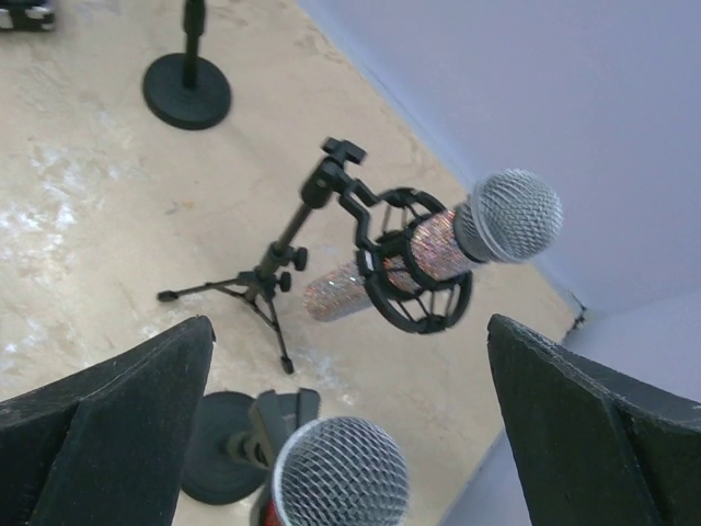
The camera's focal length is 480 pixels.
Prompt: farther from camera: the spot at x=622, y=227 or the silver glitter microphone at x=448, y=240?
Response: The spot at x=622, y=227 is further away.

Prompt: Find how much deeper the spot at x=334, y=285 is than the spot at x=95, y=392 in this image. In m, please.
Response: Looks like 0.287 meters.

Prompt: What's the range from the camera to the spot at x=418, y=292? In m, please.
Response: 0.317 meters from the camera.

